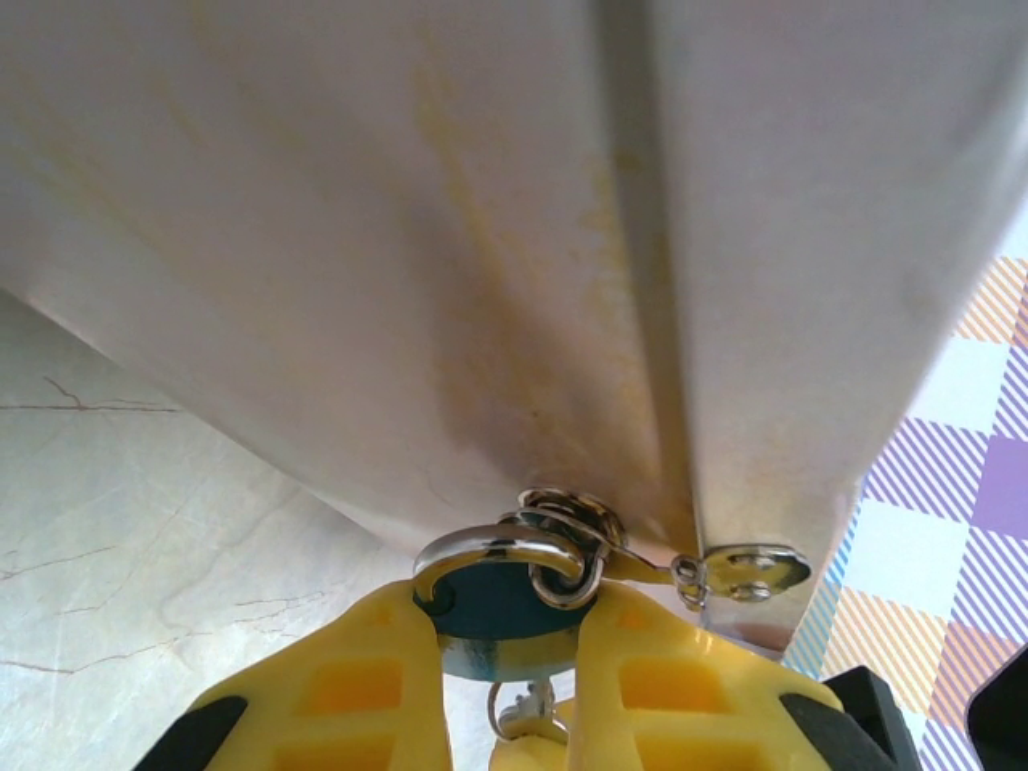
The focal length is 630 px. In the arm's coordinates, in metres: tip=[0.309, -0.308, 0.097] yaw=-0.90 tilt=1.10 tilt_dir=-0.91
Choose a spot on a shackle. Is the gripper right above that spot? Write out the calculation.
Shackle: pixel (468, 548)
Going straight down, the gripper lands at: (163, 490)
Offset right in the image ≈ -0.009 m (measured parallel to the ground, though from here the point appears right of the landing spot)
Offset up in the image ≈ 0.021 m (measured parallel to the ground, though from here the point appears below the landing spot)
Image right, in the arm's axes = (cos(yaw), sin(yaw)) = (cos(-0.90), sin(-0.90)) = (0.622, -0.783)
Image up, in the arm's axes = (-sin(yaw), cos(yaw)) = (0.783, 0.622)
Move = offset right * image right + offset up * image up = -0.009 * (0.622, -0.783) + 0.021 * (0.783, 0.622) = (0.011, 0.020) m
Goal = tip + move = (0.309, -0.308) + (0.011, 0.020) = (0.320, -0.288) m
Length of the move = sqrt(0.011^2 + 0.020^2) = 0.023 m
Lined up (within 0.02 m)? 0.023 >= 0.02, so no
